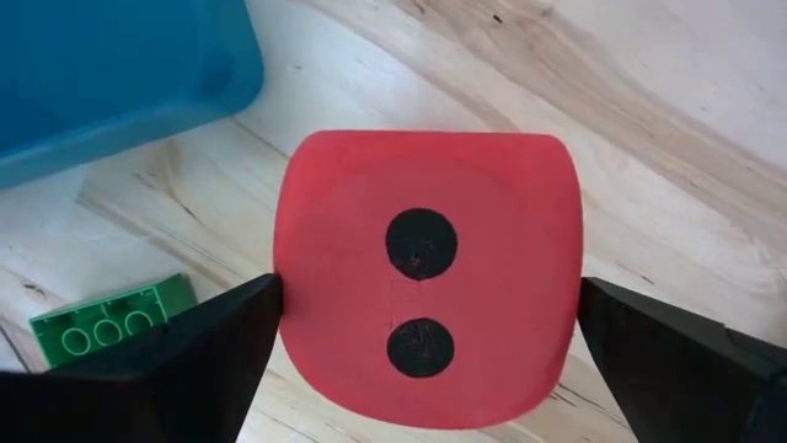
<question>gripper to the green brick at (106, 323): go left or go right?</question>
<answer>left</answer>
<question>Checking alignment with the big blue tray at (111, 62): does the arm go left or right?</question>
<answer>left</answer>
<question>how far ahead of the gripper tips is the big blue tray at (111, 62) along its axis
[cm] Leave out the unit.</question>
<answer>10.0</answer>
